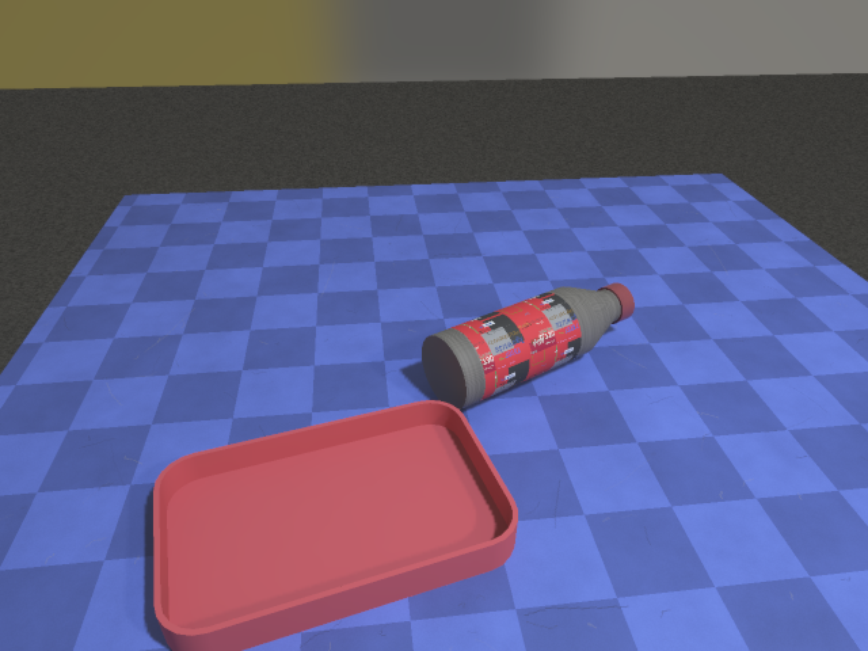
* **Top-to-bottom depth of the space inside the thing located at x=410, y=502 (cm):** 1.8 cm
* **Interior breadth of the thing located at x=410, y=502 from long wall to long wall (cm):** 10.9 cm
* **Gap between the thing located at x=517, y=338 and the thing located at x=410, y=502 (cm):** 0.9 cm
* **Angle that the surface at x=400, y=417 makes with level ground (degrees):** 89 degrees
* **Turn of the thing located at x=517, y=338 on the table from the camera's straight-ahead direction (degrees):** 56 degrees
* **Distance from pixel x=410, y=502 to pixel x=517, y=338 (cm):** 12.9 cm
